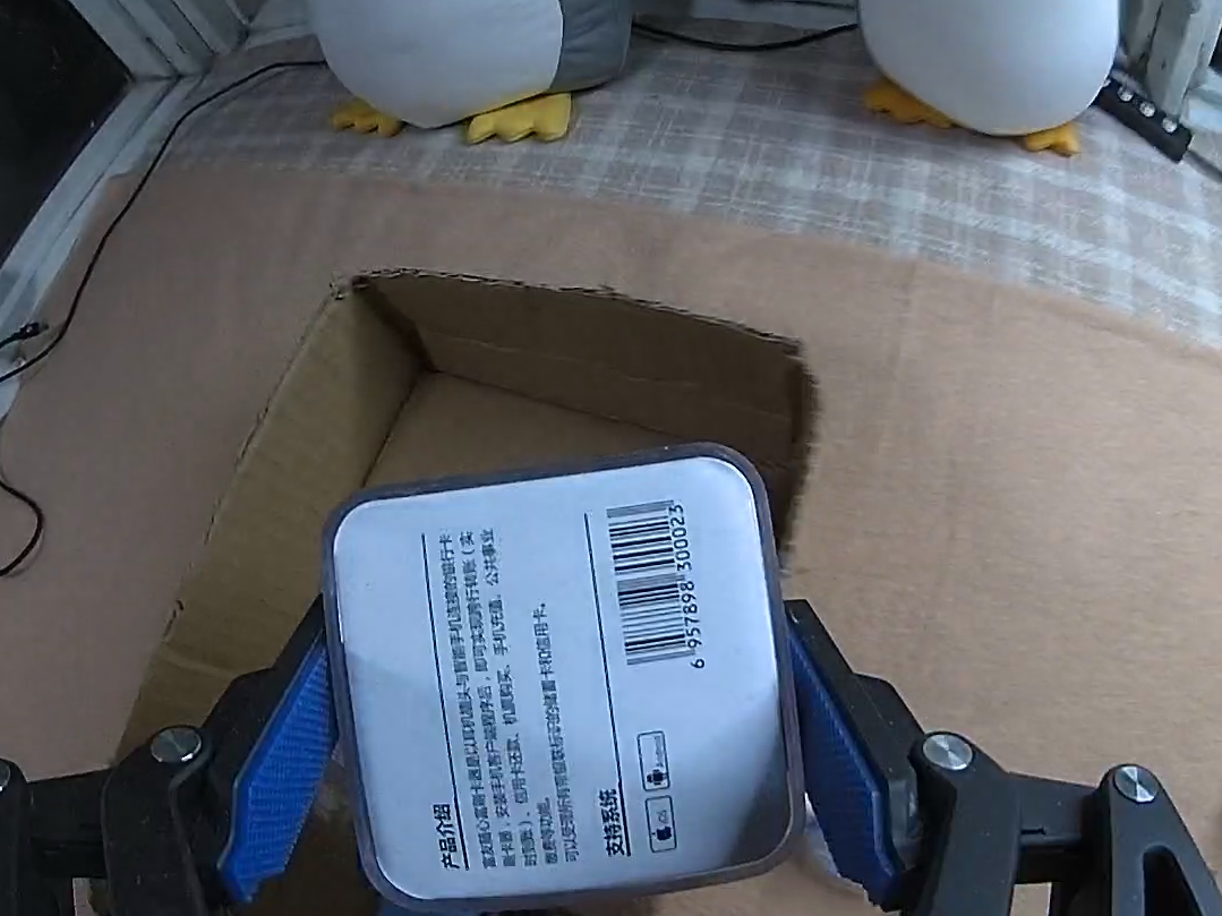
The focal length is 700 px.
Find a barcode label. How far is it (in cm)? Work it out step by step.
Position in the image: (659, 617)
Edges: (643, 503), (664, 659)
Size in pixels = √((664 − 643)² + (659 − 503)²) = 157 px
Physical size ≈ 2.3 cm
Depth = focal length × physical size ÷ size in pixels = 700 × 2.3 ÷ 157 = 10.3 cm
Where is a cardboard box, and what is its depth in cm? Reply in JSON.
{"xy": [415, 377], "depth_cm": 27.8}
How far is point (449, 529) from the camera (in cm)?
10.2
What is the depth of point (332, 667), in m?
0.097
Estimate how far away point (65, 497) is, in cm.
33.7
